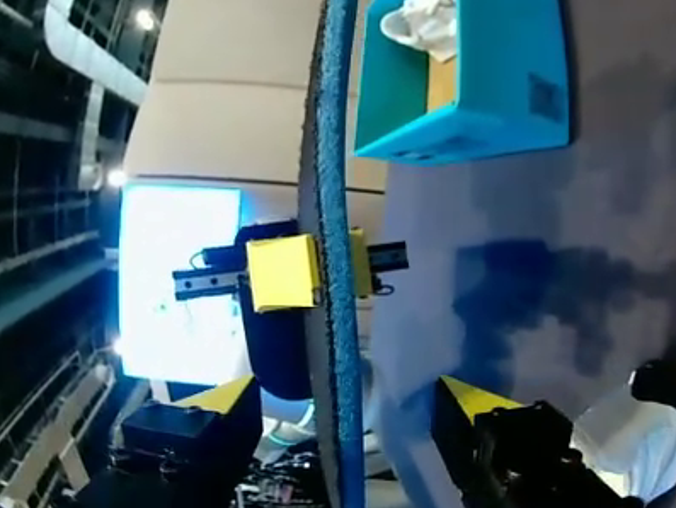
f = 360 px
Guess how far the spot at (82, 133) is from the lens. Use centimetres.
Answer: About 411.7 centimetres.
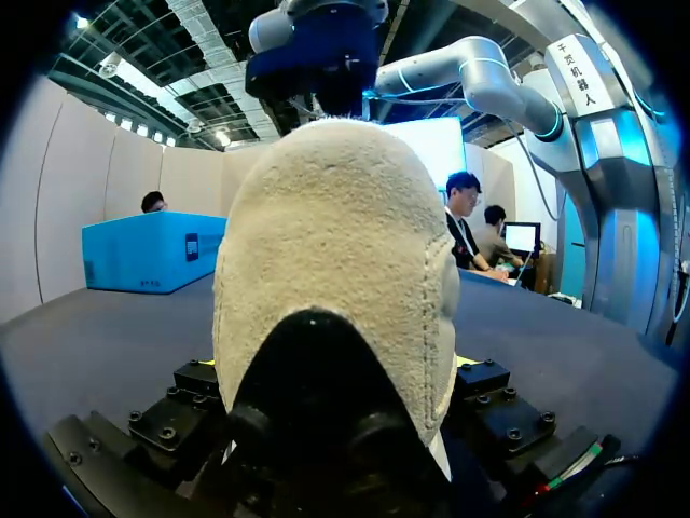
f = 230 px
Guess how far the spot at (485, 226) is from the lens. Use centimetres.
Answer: About 172.2 centimetres.
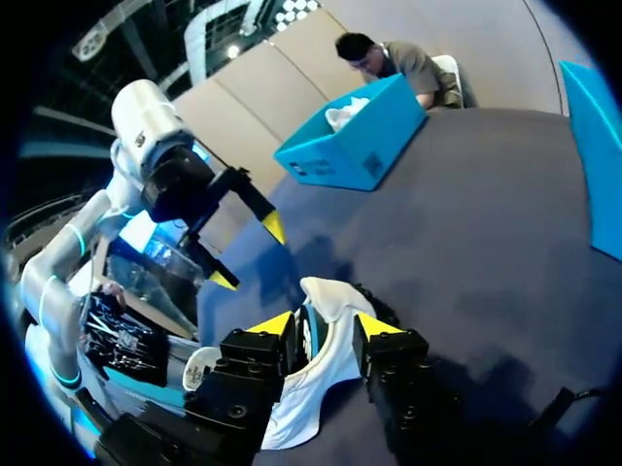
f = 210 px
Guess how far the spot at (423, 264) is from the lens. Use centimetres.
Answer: About 24.4 centimetres.
